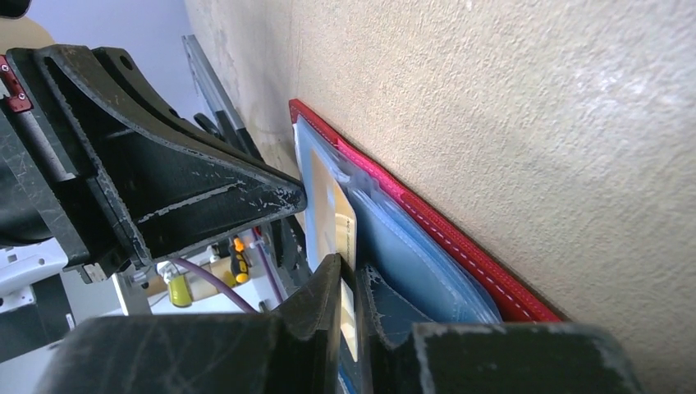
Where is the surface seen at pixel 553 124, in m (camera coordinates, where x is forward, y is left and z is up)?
(0.061, -0.034, 0.013)

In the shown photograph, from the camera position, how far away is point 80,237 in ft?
0.492

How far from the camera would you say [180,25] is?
1.693 feet

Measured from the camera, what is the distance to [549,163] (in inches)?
2.53

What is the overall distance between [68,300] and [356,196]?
4.003 feet

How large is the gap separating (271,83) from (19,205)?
13.4cm

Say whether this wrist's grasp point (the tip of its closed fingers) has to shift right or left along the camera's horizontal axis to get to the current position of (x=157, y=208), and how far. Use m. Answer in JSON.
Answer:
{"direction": "left", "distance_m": 0.093}

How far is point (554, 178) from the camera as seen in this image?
64 millimetres

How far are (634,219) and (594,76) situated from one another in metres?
0.023

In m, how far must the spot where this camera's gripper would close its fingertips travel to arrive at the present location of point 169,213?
0.096

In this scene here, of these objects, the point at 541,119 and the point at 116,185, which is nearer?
the point at 541,119

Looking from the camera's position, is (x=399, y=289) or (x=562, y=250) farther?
(x=399, y=289)

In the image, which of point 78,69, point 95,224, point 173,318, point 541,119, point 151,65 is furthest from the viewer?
point 151,65

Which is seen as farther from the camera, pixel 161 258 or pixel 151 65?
pixel 151 65

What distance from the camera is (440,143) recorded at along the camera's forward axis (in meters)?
0.090

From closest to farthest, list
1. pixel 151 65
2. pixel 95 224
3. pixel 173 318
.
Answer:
1. pixel 173 318
2. pixel 95 224
3. pixel 151 65

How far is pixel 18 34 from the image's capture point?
15.3 cm

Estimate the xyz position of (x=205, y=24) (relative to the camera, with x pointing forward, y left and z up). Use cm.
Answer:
(35.9, 15.1, 18.1)

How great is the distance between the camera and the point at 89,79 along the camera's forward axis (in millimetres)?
143

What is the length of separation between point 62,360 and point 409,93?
8.7cm

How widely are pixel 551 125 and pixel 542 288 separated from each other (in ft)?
0.114

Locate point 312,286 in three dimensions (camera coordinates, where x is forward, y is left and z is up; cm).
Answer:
(10.1, 1.2, -2.4)

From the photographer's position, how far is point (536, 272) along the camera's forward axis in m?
0.075

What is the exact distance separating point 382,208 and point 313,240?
0.088 meters

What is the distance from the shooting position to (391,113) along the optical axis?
10.6 cm

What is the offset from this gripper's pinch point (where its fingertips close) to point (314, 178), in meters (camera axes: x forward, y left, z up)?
(0.018, 0.017, 0.037)

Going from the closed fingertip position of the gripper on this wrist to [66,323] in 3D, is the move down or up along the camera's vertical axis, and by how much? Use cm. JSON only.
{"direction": "down", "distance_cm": 31.2}
